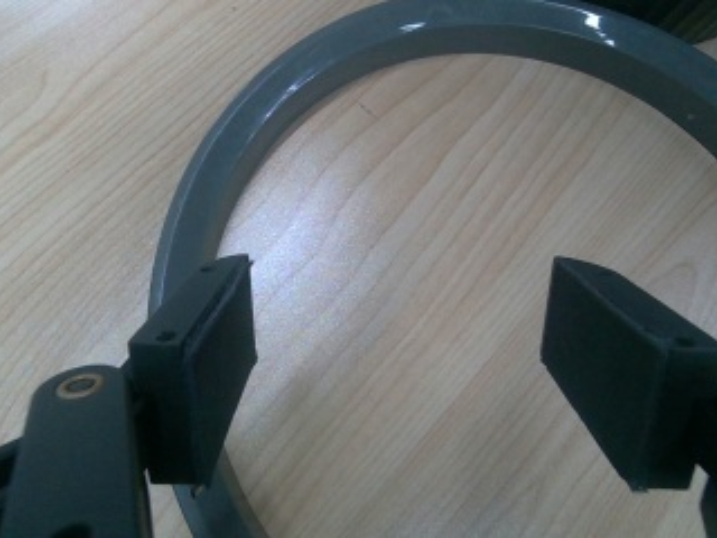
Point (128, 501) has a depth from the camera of 50 mm.
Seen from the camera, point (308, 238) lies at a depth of 177 mm.
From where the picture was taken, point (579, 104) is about 205 mm away.
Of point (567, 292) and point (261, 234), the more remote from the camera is point (261, 234).
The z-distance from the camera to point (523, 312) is 176 mm.
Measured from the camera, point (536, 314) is 176 mm away.
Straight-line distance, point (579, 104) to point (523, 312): 97 mm.
